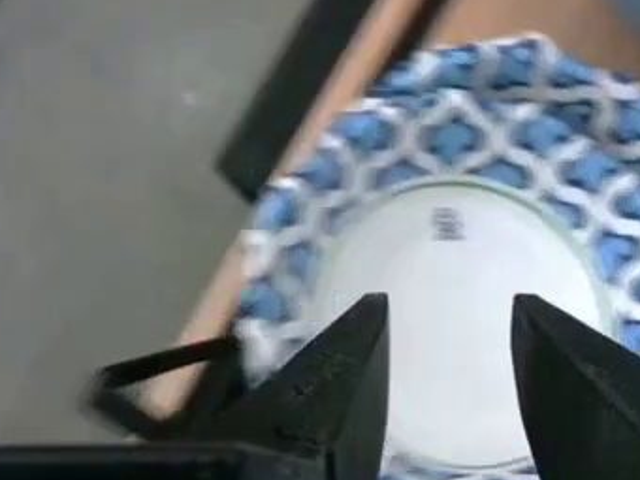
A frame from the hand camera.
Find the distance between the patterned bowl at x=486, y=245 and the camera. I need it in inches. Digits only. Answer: 11.5
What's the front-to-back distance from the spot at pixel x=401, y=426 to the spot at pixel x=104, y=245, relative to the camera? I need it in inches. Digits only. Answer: 41.3
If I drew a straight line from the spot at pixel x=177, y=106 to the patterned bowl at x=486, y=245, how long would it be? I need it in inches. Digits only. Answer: 43.5
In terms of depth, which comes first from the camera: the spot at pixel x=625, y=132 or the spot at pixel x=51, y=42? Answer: spot at pixel x=625, y=132
